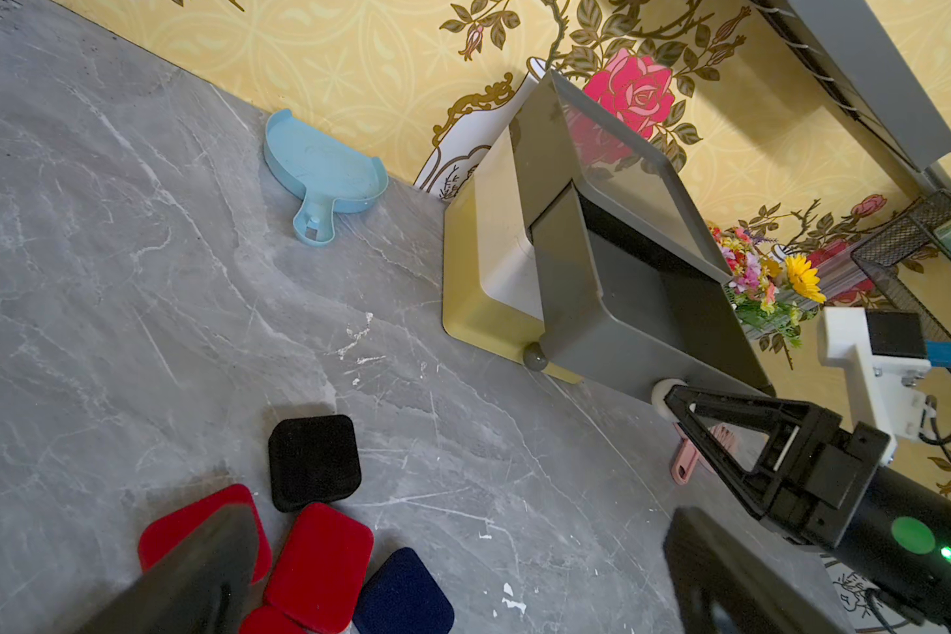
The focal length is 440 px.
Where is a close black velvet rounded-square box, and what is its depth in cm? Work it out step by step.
Position in the image: (312, 446)
Endpoints: (269, 467), (359, 459)
Span in the image = √((359 − 269)² + (467 − 459)²) = 90 px
True span ≈ 6.1 cm
Distance = focal length × true span / span in the image = 440 × 6.1 / 90 = 29.8 cm
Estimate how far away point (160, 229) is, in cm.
36.1
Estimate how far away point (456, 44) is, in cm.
49.5
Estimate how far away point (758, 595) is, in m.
0.069
